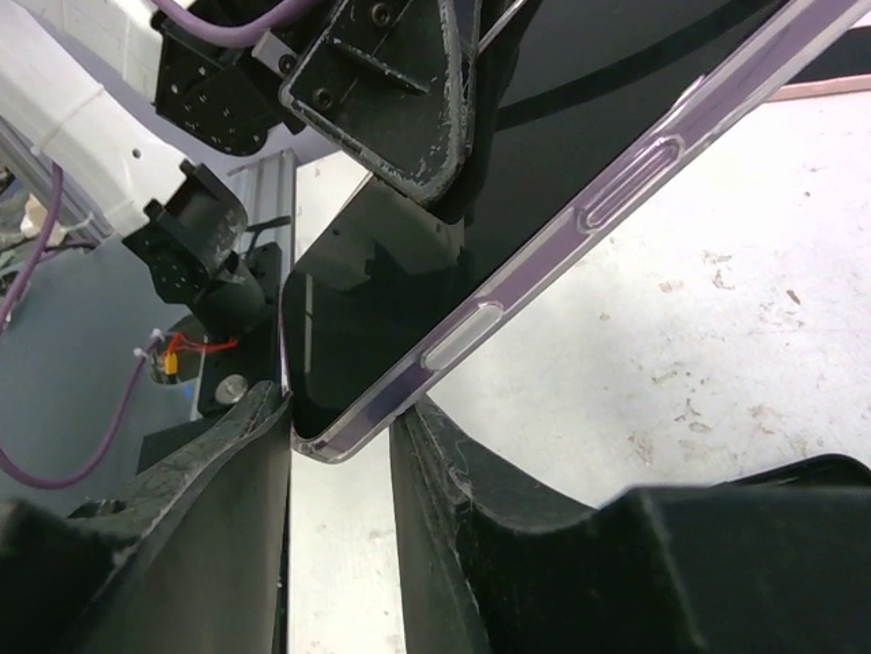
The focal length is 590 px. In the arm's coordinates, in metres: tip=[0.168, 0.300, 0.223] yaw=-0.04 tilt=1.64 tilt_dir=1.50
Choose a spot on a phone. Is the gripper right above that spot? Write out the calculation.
Phone: at (618, 81)
Going straight down, the gripper lands at: (340, 398)
Error right in the picture ~ 0.075 m
Error up in the picture ~ 0.016 m
Picture right, in the arm's axes = (cos(yaw), sin(yaw)) = (cos(-0.04), sin(-0.04)) = (0.999, -0.040)
Picture up, in the arm's axes = (-sin(yaw), cos(yaw)) = (0.040, 0.999)
Move = error right * picture right + error up * picture up = 0.075 * (0.999, -0.040) + 0.016 * (0.040, 0.999) = (0.076, 0.013) m
Goal = tip + move = (0.168, 0.300) + (0.076, 0.013) = (0.244, 0.313) m
Length of the move = sqrt(0.076**2 + 0.013**2) = 0.077 m
Lined up (within 0.02 m)? 0.077 >= 0.02, so no
